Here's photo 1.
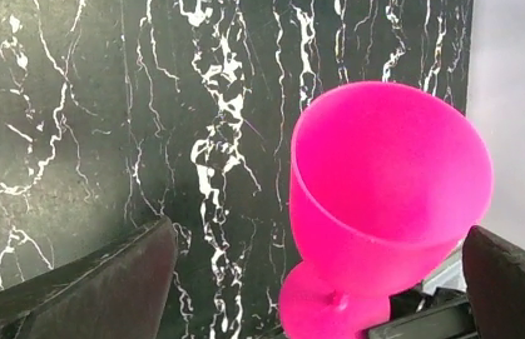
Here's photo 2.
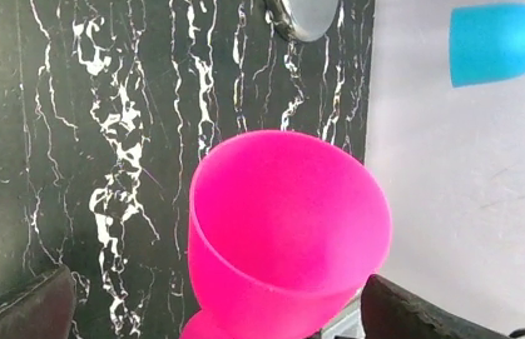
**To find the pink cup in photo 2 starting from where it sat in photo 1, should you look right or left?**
left

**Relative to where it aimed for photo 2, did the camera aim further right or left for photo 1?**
left

